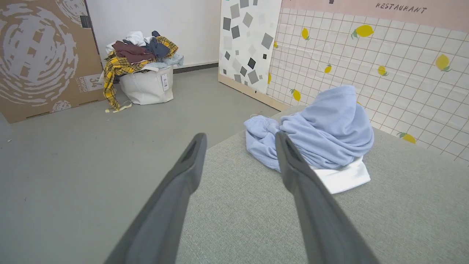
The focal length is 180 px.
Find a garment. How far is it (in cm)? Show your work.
Pixel: (322, 128)
Opposite edges: (254, 157), (367, 117)
Size in pixels = √((367 - 254)² + (157 - 117)²) = 120 px
True size ≈ 20.9 cm
Distance from the camera = focal length · true size / size in pixels = 180 · 20.9 / 120 = 31.3 cm
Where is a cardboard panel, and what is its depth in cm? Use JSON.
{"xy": [44, 55], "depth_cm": 95.2}
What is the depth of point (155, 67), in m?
1.124
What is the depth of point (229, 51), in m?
1.431
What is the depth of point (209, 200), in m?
0.273
